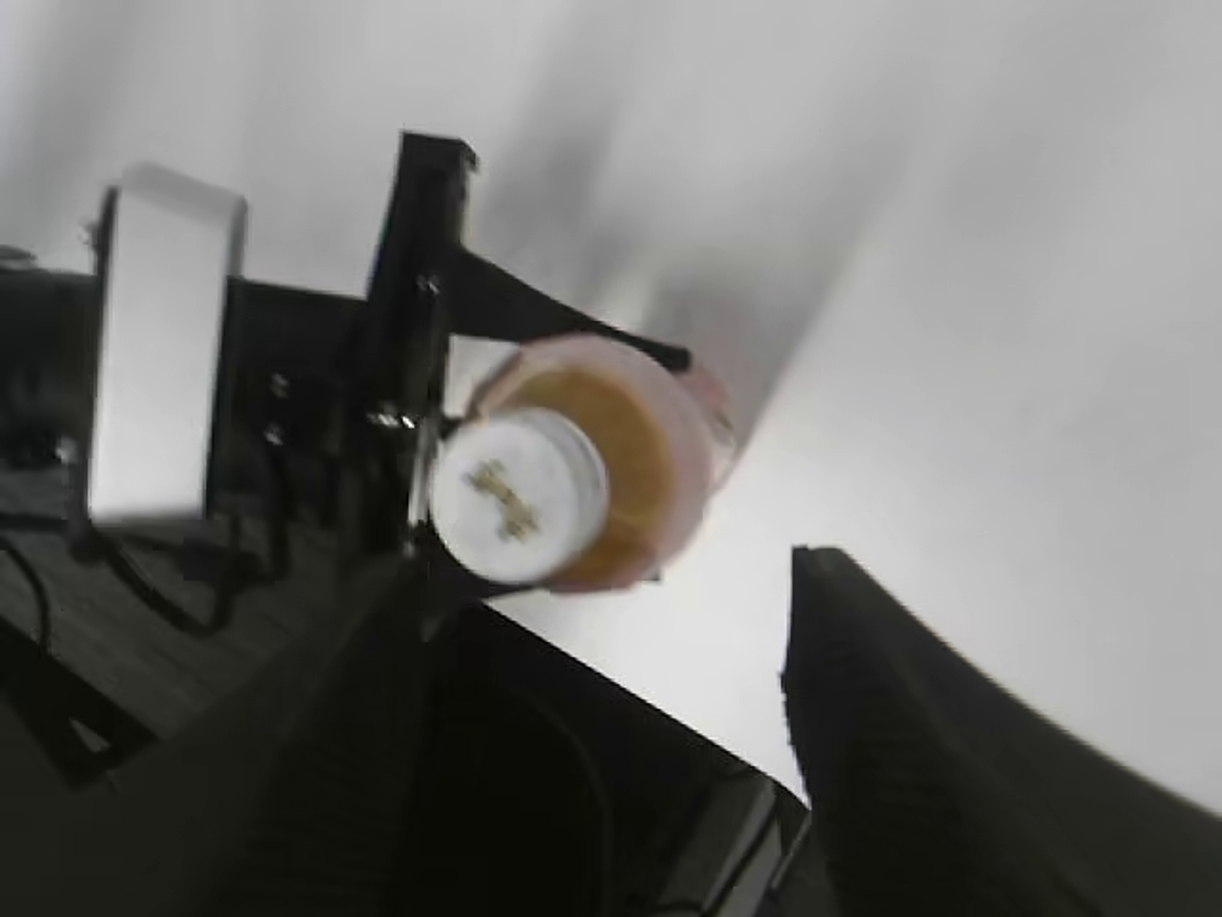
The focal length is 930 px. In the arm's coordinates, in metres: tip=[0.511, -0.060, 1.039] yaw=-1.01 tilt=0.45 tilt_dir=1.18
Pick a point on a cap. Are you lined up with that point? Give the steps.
Cap: pixel (518, 490)
Going straight down, the gripper lands at: (718, 501)
Gap right in the picture ≈ -0.026 m
Gap up in the picture ≈ 0.012 m
Picture right, in the arm's axes = (cos(yaw), sin(yaw)) = (cos(-1.01), sin(-1.01)) = (0.532, -0.847)
Picture up, in the arm's axes = (-sin(yaw), cos(yaw)) = (0.847, 0.532)
Move = gap right × picture right + gap up × picture up = -0.026 × (0.532, -0.847) + 0.012 × (0.847, 0.532) = (-0.004, 0.028) m
Target = tip + move = (0.511, -0.060) + (-0.004, 0.028) = (0.507, -0.032) m
Distance to move = √((-0.004)² + 0.028²) = 0.028 m
Lined up (within 0.02 m)? 0.028 ≥ 0.02, so no
